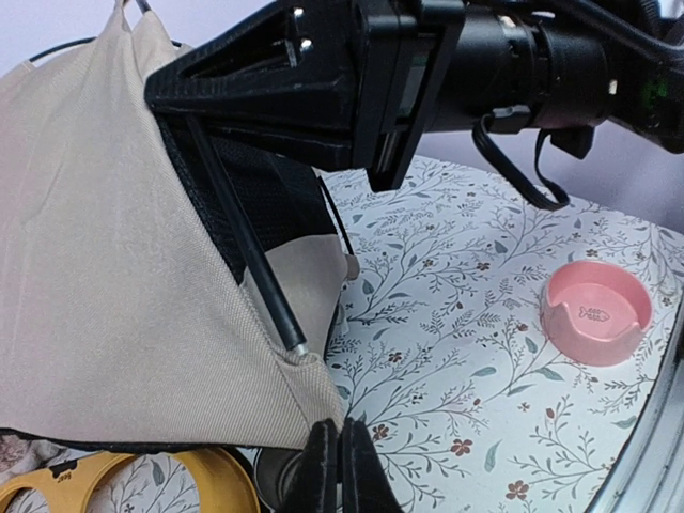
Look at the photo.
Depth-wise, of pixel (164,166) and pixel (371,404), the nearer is pixel (164,166).
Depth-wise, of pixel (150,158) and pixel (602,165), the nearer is pixel (150,158).
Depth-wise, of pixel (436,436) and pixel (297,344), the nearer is pixel (297,344).
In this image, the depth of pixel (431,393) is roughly 32.0 centimeters.
